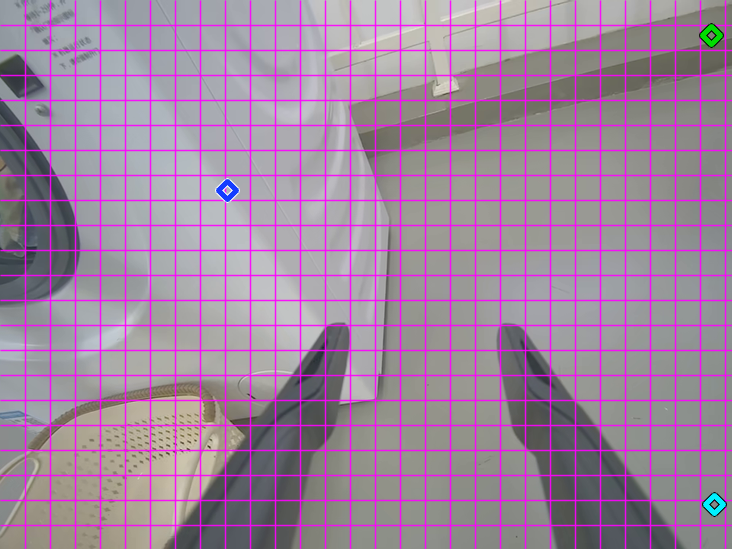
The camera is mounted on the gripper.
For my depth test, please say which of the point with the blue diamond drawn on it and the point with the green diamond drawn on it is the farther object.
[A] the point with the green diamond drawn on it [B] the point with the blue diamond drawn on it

[A] the point with the green diamond drawn on it

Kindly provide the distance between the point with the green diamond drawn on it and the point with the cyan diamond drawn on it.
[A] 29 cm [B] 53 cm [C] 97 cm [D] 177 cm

[C] 97 cm

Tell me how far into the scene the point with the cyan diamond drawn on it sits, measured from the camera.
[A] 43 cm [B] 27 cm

[B] 27 cm

